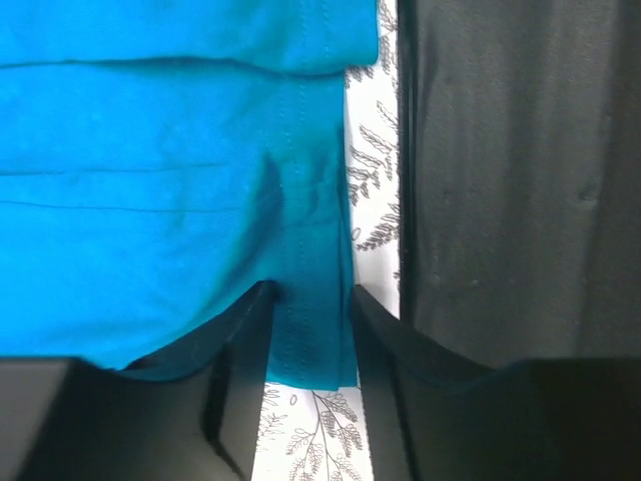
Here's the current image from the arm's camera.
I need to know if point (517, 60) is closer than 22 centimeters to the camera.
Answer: Yep
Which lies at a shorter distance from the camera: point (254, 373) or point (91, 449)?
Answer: Point (91, 449)
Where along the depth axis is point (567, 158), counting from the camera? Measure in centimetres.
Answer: 13.2 centimeters
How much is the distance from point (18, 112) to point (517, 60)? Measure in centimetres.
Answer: 16.9 centimeters
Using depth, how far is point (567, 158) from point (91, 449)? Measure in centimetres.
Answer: 15.2 centimeters
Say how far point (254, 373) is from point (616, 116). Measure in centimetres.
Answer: 14.1 centimeters
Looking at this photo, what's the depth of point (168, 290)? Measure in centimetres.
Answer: 15.2 centimeters
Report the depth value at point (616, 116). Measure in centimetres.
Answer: 12.7 centimeters
